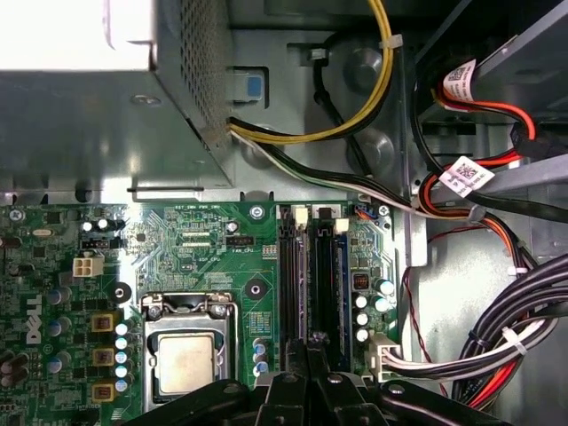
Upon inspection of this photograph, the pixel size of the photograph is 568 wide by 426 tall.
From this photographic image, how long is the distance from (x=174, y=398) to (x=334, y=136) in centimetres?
16.1

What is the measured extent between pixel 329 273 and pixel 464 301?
9.9cm

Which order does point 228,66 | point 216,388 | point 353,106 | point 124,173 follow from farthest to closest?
point 353,106 > point 228,66 > point 124,173 > point 216,388

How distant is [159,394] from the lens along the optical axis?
0.616ft

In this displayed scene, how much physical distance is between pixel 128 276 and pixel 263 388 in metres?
0.125

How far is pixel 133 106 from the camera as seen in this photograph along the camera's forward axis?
0.247 feet

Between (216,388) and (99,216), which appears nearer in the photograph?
(216,388)

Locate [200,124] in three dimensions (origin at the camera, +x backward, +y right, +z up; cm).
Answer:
(-10.2, -2.4, 2.7)

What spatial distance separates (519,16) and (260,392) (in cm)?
15.6

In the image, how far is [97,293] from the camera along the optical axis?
19.4 centimetres

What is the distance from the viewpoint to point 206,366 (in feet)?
0.621

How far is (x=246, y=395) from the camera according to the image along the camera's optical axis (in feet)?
0.318

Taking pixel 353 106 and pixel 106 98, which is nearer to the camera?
pixel 106 98

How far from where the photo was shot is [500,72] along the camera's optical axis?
14.5 centimetres

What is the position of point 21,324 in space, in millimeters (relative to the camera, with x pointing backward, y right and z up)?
(-191, -143, -59)

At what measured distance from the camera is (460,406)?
0.289 feet

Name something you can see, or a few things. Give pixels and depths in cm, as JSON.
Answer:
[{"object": "blue-green ram", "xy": [343, 297], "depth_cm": 18.2}]

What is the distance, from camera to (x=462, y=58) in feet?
0.488
